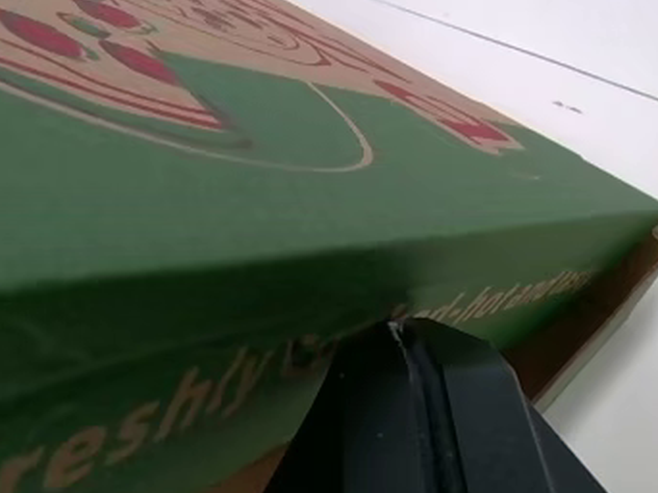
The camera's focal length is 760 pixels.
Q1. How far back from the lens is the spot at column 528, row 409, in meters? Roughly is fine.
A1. The depth is 0.07 m.

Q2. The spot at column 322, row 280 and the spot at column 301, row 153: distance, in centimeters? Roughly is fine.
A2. My estimate is 2 cm.

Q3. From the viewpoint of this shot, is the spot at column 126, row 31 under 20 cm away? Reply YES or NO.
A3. YES

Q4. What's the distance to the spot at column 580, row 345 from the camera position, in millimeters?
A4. Close to 192 mm.

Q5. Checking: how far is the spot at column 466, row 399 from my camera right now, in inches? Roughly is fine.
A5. I'd say 3 in.

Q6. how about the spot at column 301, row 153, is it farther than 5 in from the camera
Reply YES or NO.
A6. NO

